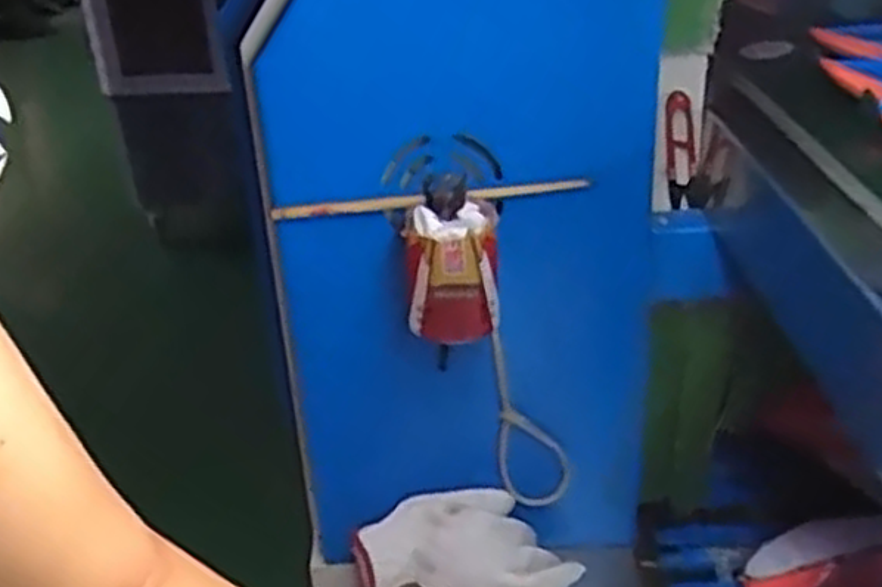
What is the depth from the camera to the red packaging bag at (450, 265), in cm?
72.8
